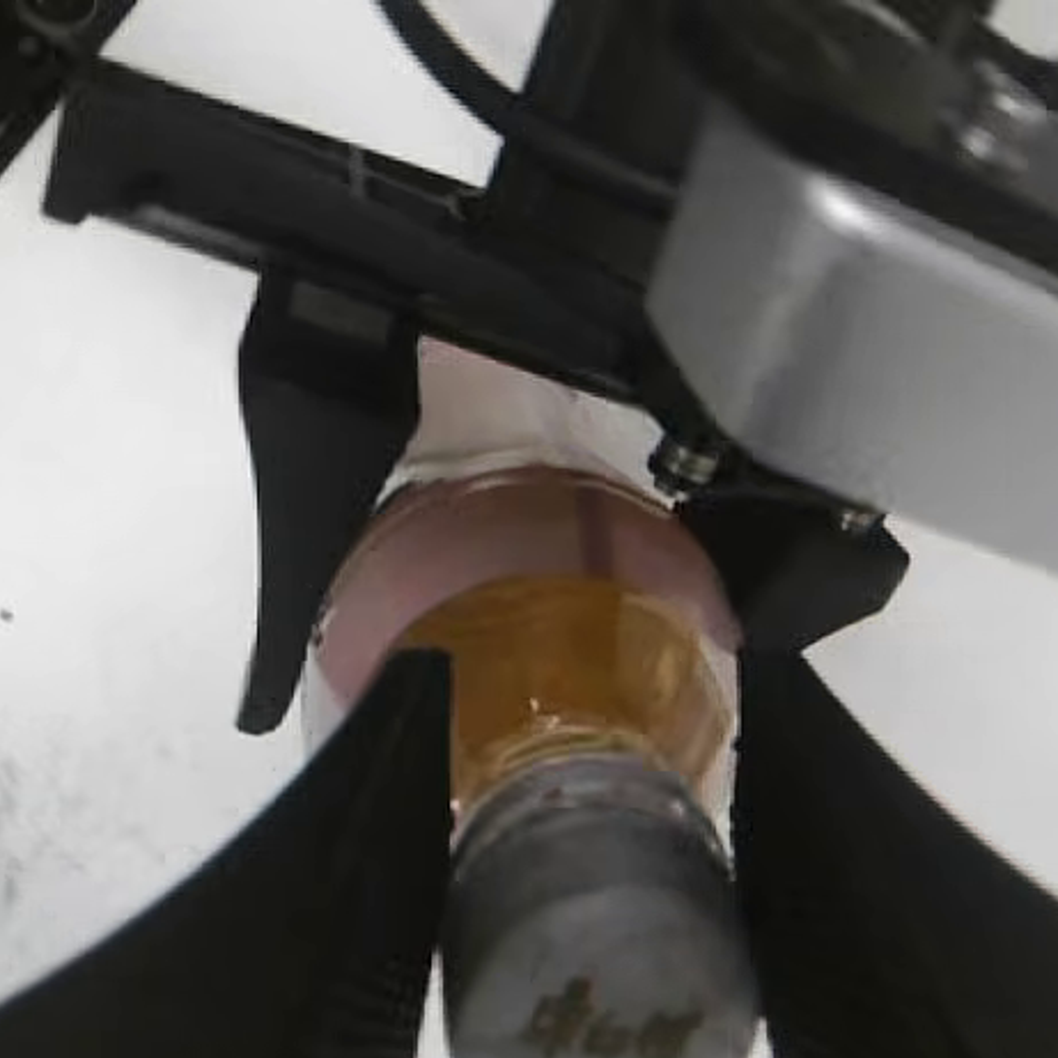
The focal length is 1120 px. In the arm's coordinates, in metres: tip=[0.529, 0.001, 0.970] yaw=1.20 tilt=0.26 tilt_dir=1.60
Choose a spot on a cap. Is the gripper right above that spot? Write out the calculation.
Cap: pixel (604, 990)
Spot straight below the gripper: (601, 744)
Gap right in the image ≈ -0.007 m
Gap up in the image ≈ -0.007 m
Image right, in the arm's axes = (cos(yaw), sin(yaw)) = (cos(1.20), sin(1.20)) = (0.362, 0.932)
Image up, in the arm's axes = (-sin(yaw), cos(yaw)) = (-0.932, 0.362)
Move = gap right * image right + gap up * image up = -0.007 * (0.362, 0.932) + (-0.007) * (-0.932, 0.362) = (0.004, -0.009) m
Goal = tip + move = (0.529, 0.001) + (0.004, -0.009) = (0.533, -0.008) m
Length of the move = sqrt(0.004^2 + (-0.009)^2) = 0.010 m
Lined up (within 0.02 m)? 0.010 < 0.02, so yes
